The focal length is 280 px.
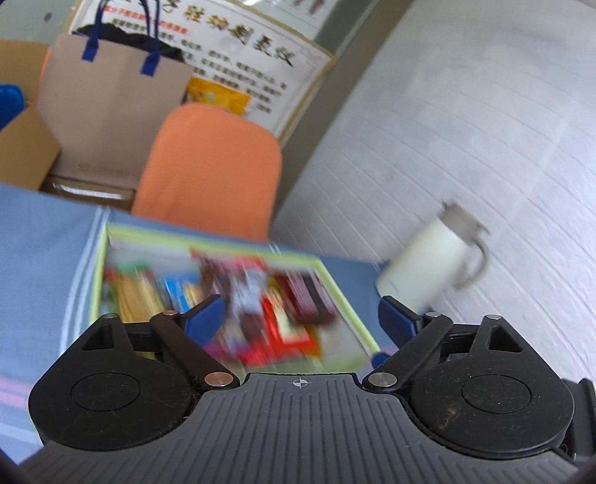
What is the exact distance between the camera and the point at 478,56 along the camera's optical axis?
0.574 m

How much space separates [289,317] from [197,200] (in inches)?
17.89

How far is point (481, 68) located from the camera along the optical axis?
0.571m

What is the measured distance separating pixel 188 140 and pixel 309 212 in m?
0.602

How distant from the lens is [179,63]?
0.565 m

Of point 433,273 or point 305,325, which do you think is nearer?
point 305,325

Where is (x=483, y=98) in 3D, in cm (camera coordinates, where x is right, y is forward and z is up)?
(48.6, 57.0, 36.9)

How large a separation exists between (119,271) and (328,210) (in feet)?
2.749

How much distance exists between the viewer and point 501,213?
51.8 cm

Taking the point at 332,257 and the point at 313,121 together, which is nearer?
the point at 332,257

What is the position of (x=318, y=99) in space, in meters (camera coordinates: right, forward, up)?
(0.061, 1.012, 0.534)

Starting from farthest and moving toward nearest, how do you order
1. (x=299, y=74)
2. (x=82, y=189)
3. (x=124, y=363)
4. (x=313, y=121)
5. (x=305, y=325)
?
(x=313, y=121) > (x=299, y=74) > (x=82, y=189) > (x=305, y=325) > (x=124, y=363)

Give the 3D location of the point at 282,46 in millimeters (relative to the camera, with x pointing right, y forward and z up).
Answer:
(-71, 814, 657)

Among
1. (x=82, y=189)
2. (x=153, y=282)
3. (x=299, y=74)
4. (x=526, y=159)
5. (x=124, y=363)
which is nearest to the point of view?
(x=124, y=363)

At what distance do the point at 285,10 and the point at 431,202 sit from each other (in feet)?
2.602

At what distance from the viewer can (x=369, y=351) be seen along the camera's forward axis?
0.927 feet

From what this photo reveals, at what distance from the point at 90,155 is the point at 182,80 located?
1.041 feet

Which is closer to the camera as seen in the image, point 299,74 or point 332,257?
point 332,257

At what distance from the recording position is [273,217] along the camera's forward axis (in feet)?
4.206

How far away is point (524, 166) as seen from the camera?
0.479 metres

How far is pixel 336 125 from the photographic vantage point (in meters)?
1.059

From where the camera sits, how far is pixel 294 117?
1.032 metres

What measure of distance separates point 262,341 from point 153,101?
657 millimetres
